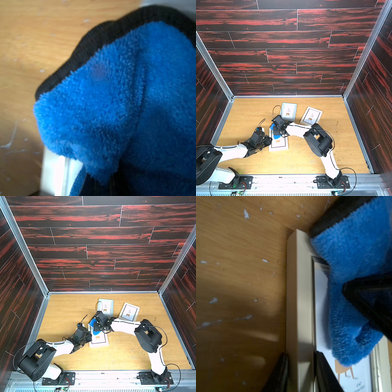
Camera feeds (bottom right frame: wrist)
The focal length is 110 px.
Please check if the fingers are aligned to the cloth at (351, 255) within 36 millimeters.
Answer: No
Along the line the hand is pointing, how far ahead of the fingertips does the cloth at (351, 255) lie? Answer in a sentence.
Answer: Measured along the approach axis, the fingertips are short of the cloth at (351, 255) by 4.0 centimeters.
